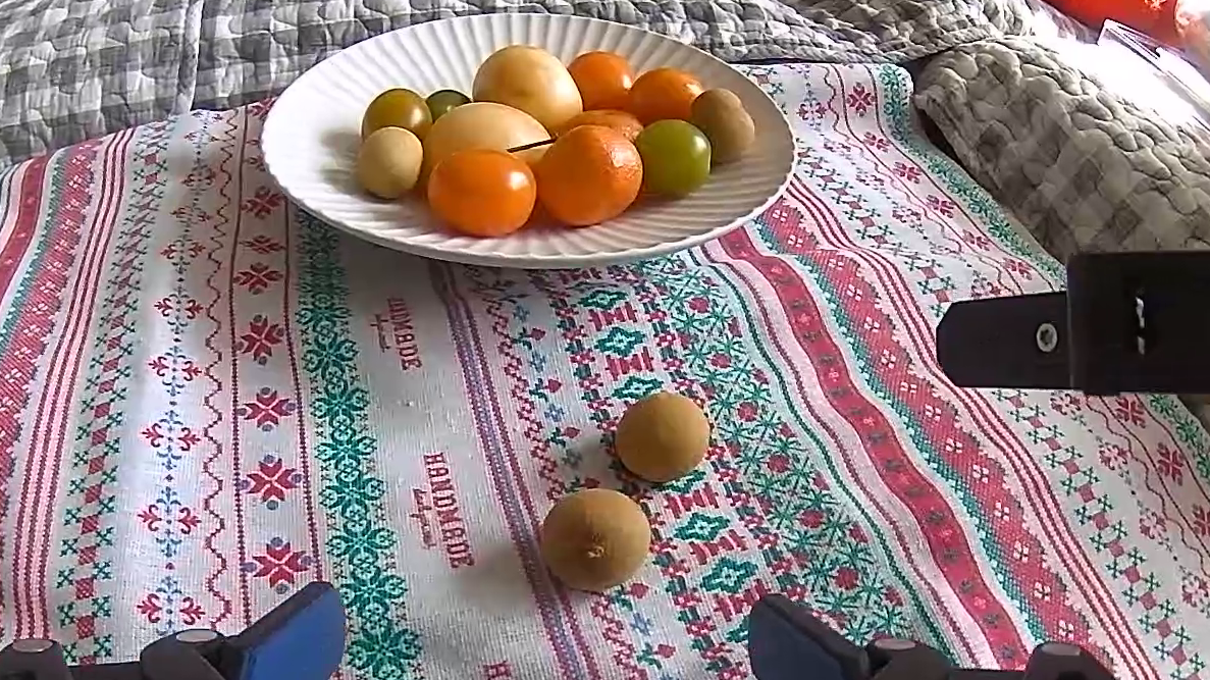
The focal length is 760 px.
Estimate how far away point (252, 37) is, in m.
0.340
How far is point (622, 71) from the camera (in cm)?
30.3
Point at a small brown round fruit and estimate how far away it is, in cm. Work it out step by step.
Position in the image: (593, 537)
Opposite edges: (545, 563), (644, 513)
Size in pixels = sqrt((644 - 545)^2 + (563 - 513)^2) = 111 px
Physical size: about 2.7 cm
Depth = focal length * physical size / size in pixels = 760 * 2.7 / 111 = 18.5 cm
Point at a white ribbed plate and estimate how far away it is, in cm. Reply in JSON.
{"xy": [310, 133], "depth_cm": 27.8}
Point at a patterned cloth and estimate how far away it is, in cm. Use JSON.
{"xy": [100, 400], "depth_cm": 21.8}
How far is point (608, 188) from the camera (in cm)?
25.1
